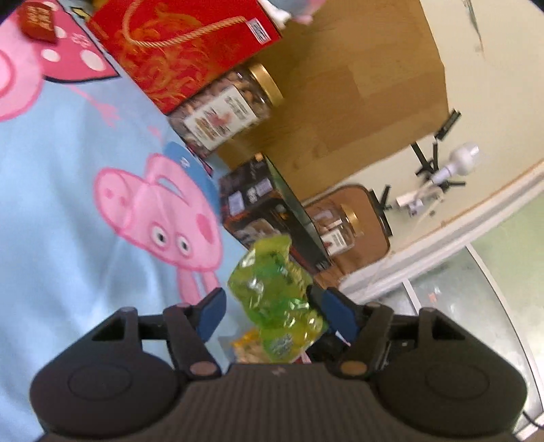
How far into the scene is point [400, 136], counting from the camera? (Unit: metres) 0.52m
Identify the one closer to the camera: point [213, 69] or point [334, 280]. point [213, 69]
distance camera point [291, 140]
(Unit: metres) 0.50m
what is distance of point [337, 223] to the camera
(Unit: metres) 0.55m
